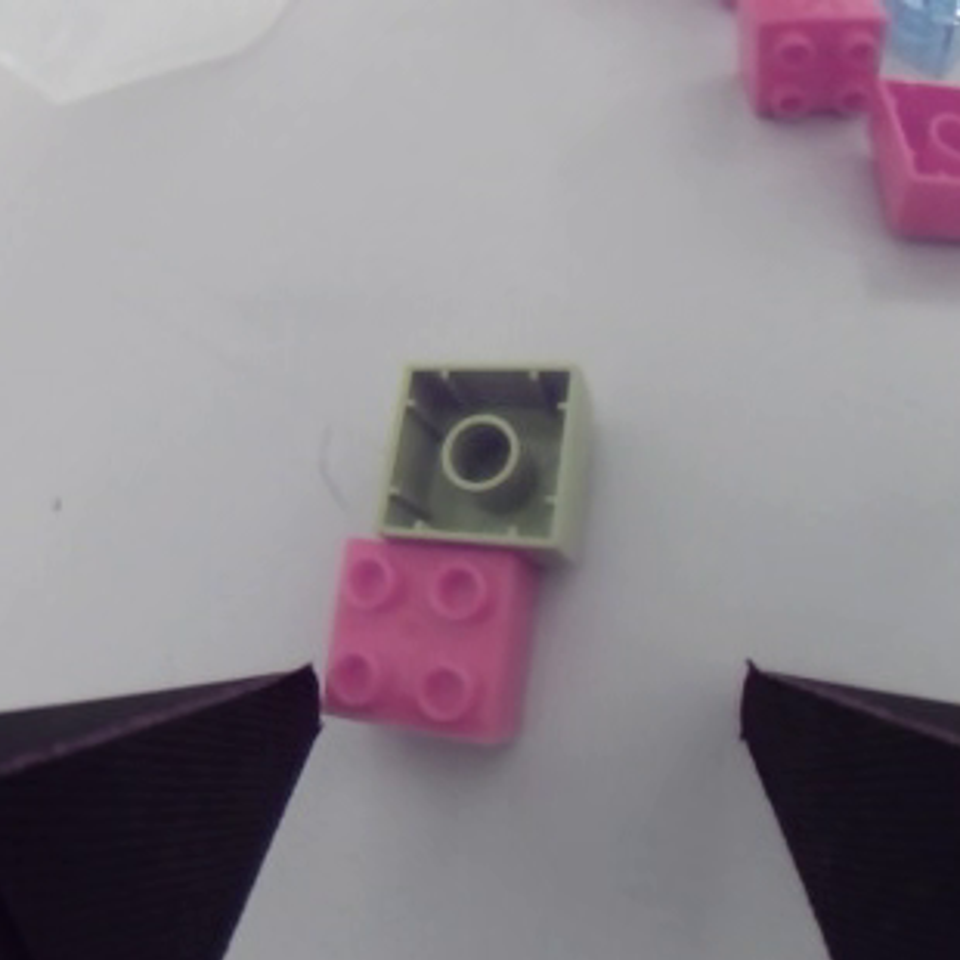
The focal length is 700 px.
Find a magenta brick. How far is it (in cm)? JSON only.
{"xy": [438, 602], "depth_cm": 11.0}
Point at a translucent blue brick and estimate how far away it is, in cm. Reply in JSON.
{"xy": [939, 48], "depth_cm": 13.1}
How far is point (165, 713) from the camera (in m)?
0.065
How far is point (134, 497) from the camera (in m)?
0.159
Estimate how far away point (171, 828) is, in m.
0.062
